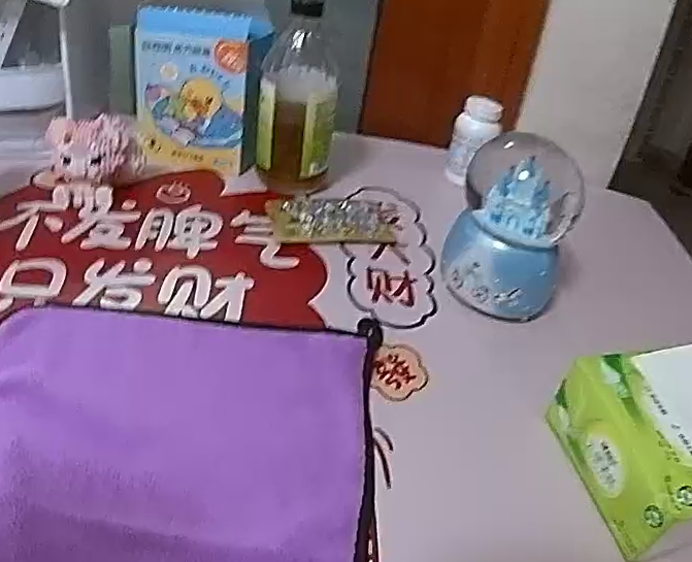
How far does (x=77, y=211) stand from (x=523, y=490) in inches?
18.19

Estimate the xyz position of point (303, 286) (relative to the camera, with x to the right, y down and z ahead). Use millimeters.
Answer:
(-35, 4, 521)

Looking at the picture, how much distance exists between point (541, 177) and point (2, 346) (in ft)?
1.412

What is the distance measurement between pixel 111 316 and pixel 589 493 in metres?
0.371

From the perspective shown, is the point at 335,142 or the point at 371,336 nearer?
the point at 371,336

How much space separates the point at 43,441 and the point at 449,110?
62.7 centimetres

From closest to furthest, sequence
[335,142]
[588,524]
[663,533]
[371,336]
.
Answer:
[663,533], [588,524], [371,336], [335,142]

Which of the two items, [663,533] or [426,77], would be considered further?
[426,77]

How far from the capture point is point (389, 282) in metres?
0.546

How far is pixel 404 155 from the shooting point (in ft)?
2.503

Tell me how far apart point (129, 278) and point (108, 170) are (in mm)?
136

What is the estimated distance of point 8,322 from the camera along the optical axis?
42.9cm

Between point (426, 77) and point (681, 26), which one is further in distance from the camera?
point (681, 26)

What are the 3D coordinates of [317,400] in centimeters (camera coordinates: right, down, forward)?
(-1.9, 8.0, 41.5)

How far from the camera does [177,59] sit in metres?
0.591

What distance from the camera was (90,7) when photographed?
1.946 feet

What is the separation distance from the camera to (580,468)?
0.406 m

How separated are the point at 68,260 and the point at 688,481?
0.502m

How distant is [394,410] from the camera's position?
1.406 ft

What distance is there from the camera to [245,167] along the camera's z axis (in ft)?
2.164

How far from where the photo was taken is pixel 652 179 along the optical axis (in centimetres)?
304.0

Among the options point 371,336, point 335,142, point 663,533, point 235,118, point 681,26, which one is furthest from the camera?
point 681,26

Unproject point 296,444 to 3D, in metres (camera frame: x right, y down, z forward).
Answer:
(-0.031, 0.102, 0.384)
